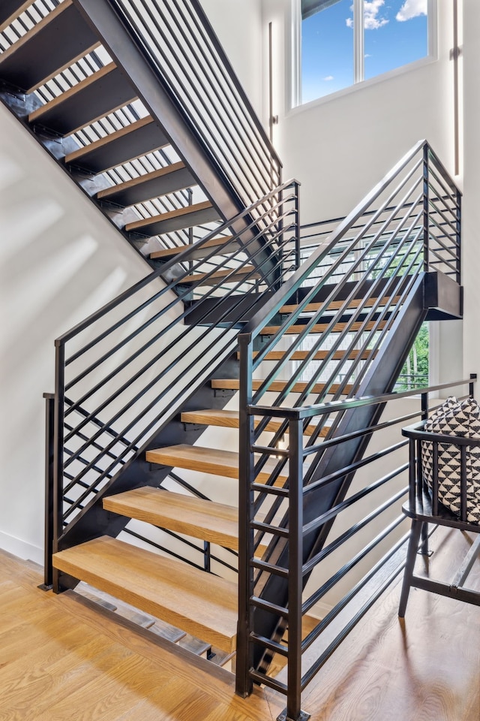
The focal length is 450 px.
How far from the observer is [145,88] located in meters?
2.38

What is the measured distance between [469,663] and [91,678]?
1.25 metres

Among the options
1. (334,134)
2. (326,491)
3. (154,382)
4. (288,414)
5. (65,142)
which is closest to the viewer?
(288,414)

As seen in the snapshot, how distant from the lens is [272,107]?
18.2 feet

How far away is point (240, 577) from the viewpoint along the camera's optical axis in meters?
1.35

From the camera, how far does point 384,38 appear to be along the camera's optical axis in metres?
4.78

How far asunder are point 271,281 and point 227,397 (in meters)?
1.24

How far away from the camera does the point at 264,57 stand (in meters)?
5.62

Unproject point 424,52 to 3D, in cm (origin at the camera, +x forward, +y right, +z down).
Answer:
(447, 184, -307)

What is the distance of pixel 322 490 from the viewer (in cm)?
173

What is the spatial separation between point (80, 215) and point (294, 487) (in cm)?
257

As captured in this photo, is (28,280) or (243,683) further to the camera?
(28,280)

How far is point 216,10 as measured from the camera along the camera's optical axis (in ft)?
16.4

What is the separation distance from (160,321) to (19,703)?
2.67m

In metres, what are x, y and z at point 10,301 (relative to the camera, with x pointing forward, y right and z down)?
(2.71, -1.39, -0.36)

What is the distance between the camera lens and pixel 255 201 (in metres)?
3.06

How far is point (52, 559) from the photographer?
2.01 metres

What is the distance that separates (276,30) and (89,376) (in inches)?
199

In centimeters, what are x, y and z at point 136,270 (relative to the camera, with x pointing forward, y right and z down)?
(343, -79, -69)

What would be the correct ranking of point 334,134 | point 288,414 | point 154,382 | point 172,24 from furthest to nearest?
point 334,134
point 172,24
point 154,382
point 288,414

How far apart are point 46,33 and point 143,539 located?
8.72 ft

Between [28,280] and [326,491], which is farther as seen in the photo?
[28,280]
